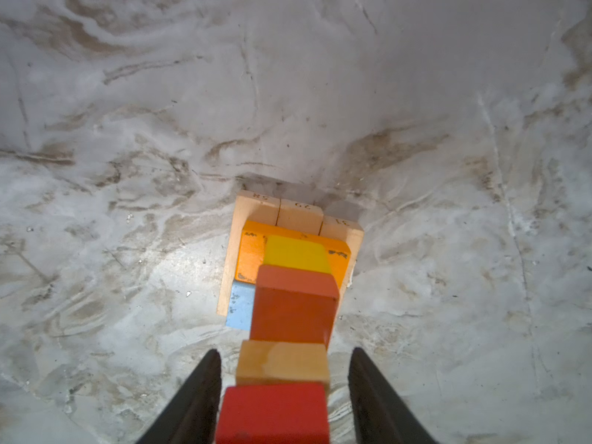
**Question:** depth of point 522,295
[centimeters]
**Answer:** 17.8 cm.

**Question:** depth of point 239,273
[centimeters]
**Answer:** 13.2 cm.

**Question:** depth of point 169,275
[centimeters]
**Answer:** 16.3 cm.

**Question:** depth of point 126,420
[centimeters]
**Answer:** 20.2 cm.

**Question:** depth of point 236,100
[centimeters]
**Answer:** 13.2 cm.

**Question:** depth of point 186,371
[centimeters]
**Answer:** 18.8 cm.

